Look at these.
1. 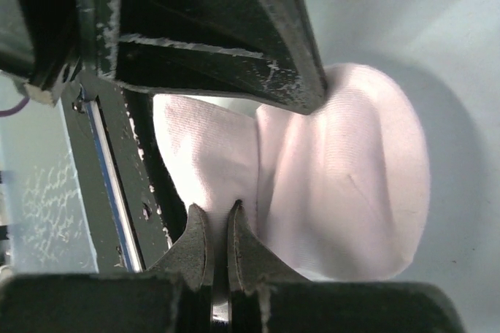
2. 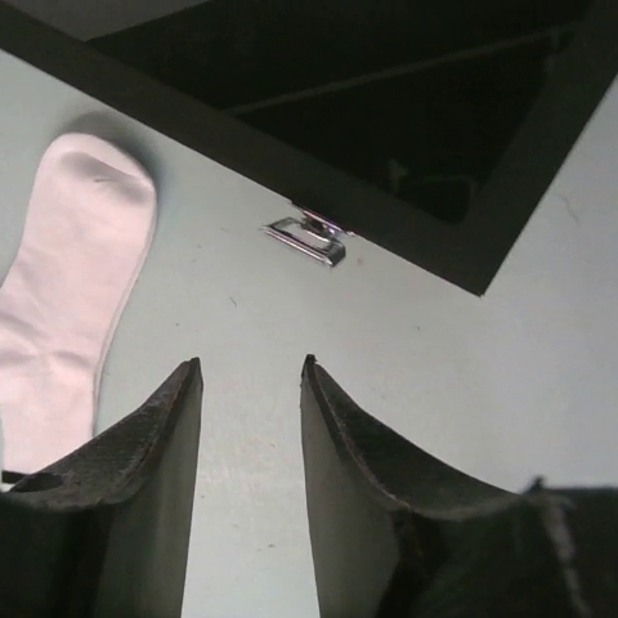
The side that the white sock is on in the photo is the left.
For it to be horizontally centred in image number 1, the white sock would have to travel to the left.
